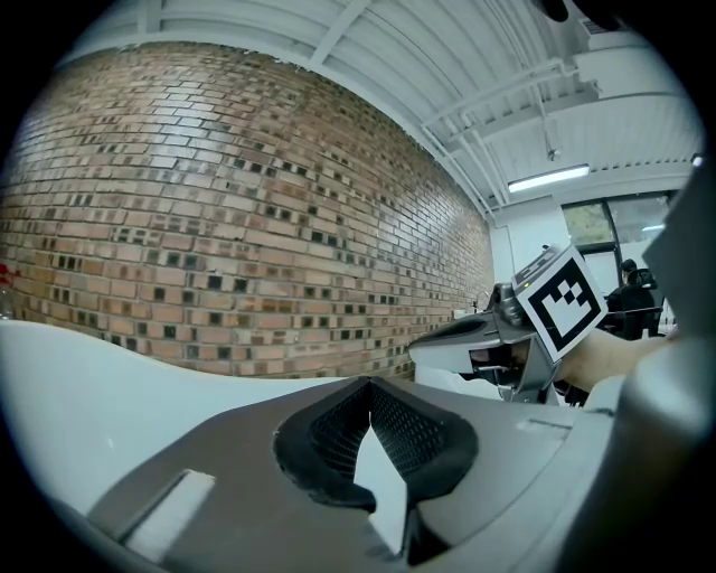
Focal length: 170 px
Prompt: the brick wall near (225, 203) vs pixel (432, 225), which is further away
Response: pixel (432, 225)

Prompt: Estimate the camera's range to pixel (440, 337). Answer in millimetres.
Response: 173 mm

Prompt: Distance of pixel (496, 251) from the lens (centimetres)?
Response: 254.6 cm

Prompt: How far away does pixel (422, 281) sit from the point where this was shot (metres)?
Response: 1.117 m

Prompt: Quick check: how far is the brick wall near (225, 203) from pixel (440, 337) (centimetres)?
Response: 73.9 cm

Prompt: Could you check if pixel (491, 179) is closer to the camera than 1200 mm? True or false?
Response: false

